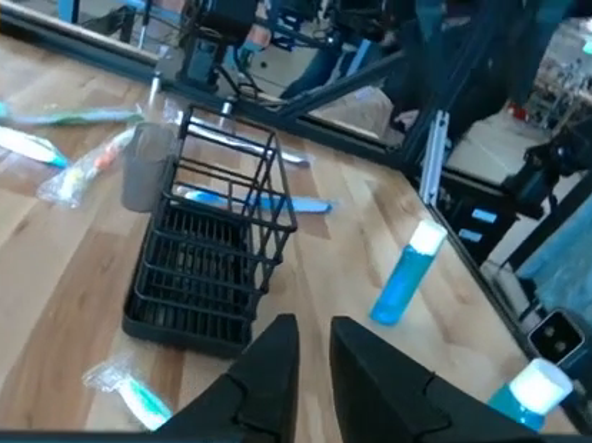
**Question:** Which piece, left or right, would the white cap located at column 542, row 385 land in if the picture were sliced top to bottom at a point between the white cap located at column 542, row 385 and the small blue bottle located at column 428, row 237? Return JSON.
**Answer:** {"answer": "right"}

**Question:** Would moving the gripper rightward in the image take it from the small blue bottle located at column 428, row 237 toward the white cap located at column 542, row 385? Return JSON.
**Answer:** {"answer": "yes"}

